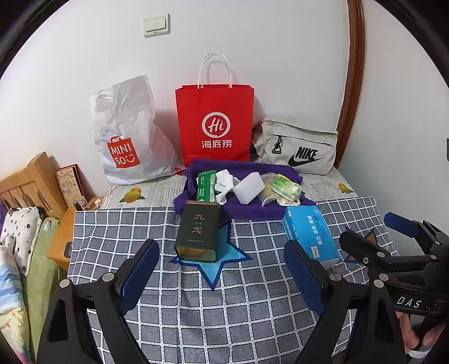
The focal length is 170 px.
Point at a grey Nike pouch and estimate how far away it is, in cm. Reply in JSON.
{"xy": [304, 149], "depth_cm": 53.5}
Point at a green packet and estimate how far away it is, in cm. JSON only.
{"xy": [283, 186], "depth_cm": 43.7}
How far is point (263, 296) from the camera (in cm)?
27.9
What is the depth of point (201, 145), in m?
0.535
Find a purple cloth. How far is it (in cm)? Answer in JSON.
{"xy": [233, 209], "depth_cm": 40.7}
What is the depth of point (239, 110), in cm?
46.5
